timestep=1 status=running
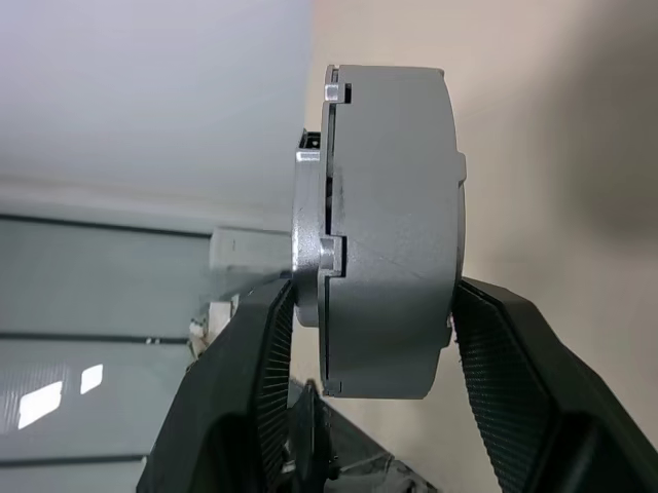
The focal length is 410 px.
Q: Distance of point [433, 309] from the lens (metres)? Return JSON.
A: {"result_m": 0.087}
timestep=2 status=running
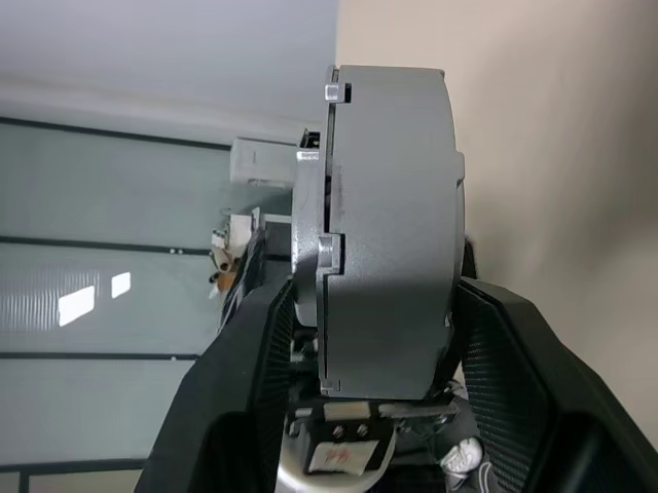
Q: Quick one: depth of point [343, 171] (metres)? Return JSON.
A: {"result_m": 0.089}
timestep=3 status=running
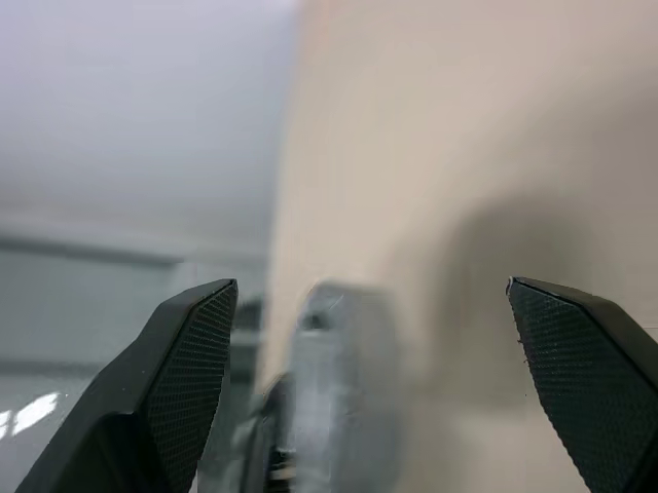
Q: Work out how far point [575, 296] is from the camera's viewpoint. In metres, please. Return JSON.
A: {"result_m": 0.080}
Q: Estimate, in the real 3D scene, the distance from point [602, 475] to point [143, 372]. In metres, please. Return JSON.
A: {"result_m": 0.079}
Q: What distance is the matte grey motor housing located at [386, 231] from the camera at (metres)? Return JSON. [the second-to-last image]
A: {"result_m": 0.086}
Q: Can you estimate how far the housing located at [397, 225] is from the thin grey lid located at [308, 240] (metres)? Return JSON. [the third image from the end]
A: {"result_m": 0.020}
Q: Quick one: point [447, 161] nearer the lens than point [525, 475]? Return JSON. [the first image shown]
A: {"result": false}
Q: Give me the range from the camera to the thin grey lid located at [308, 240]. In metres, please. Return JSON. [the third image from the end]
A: {"result_m": 0.093}
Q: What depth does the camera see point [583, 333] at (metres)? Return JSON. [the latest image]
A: {"result_m": 0.073}
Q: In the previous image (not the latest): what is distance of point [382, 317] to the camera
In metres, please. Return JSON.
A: {"result_m": 0.089}
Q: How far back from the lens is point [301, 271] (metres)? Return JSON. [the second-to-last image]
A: {"result_m": 0.093}
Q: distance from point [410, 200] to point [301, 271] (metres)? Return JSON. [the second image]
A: {"result_m": 0.029}
